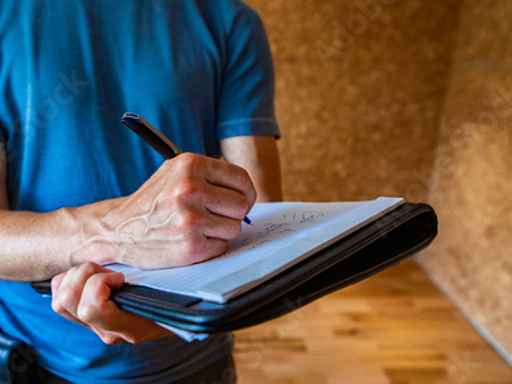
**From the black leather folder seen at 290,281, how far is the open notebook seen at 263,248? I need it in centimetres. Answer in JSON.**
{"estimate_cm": 6.8}

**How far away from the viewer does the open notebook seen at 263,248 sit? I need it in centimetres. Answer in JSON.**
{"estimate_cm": 49.3}

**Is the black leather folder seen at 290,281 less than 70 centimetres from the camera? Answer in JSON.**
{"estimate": true}

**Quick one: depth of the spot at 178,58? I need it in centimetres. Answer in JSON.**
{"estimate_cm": 69.2}

